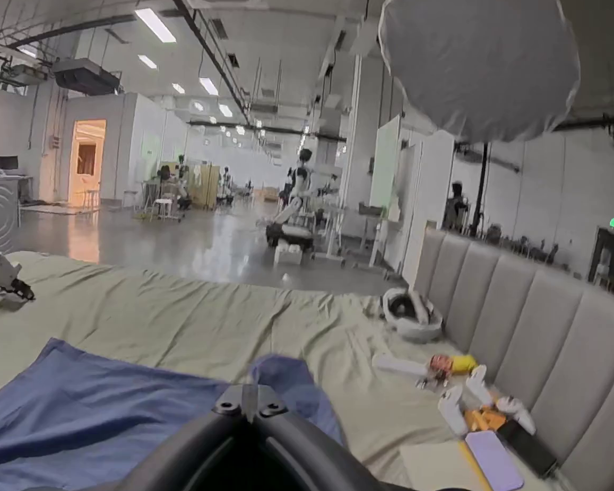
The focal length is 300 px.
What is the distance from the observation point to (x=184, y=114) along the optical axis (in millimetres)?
7311

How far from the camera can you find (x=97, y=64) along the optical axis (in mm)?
5028

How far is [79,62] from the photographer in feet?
14.809

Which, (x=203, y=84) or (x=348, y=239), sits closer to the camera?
(x=348, y=239)

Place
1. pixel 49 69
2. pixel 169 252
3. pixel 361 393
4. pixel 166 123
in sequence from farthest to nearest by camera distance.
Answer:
pixel 166 123, pixel 49 69, pixel 169 252, pixel 361 393

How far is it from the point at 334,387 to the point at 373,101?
21.156 feet

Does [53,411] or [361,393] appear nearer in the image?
[53,411]

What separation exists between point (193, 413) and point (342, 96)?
7.811 metres

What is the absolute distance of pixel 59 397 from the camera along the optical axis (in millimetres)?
359

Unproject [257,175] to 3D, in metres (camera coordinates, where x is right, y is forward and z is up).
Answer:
(-1.236, 7.545, 1.810)

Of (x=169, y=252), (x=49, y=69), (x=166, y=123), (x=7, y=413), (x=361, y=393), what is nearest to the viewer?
(x=7, y=413)

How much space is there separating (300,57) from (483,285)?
800.6cm

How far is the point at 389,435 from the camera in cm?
49.4

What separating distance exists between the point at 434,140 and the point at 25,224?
6.281m

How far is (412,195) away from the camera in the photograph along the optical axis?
3.723 m

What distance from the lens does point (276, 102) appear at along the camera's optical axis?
24.984 ft

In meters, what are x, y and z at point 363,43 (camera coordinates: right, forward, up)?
(1.039, 4.162, 3.214)

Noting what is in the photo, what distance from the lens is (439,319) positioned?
98.2 centimetres

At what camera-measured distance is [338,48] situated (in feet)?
20.874

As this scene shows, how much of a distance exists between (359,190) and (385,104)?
1.997 metres

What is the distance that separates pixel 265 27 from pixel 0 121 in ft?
22.326

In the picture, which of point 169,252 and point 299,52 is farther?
point 299,52

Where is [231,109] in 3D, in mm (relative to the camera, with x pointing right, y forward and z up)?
(-1912, 7470, 3703)
